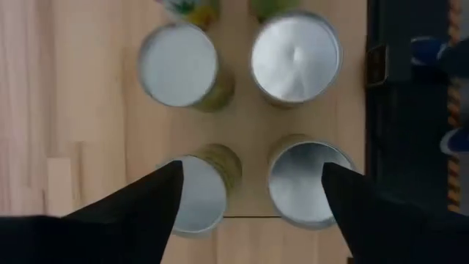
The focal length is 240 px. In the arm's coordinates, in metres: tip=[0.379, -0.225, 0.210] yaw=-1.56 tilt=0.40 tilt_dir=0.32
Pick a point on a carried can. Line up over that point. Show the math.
Carried can: pixel (298, 154)
Where the gripper would land: (263, 155)
Gap right in the image ≈ 0.027 m
Gap up in the image ≈ 0.007 m
Image right, in the arm's axes = (cos(yaw), sin(yaw)) = (cos(-1.56), sin(-1.56)) = (0.011, -1.000)
Image up, in the arm's axes = (-sin(yaw), cos(yaw)) = (1.000, 0.011)
Move = gap right * image right + gap up * image up = 0.027 * (0.011, -1.000) + 0.007 * (1.000, 0.011) = (0.007, -0.027) m
New position = tip + move = (0.379, -0.225) + (0.007, -0.027) = (0.386, -0.252) m
Distance to move = sqrt(0.007^2 + (-0.027)^2) = 0.028 m
Lined up before moving (within 0.02 m)? 0.028 >= 0.02, so no
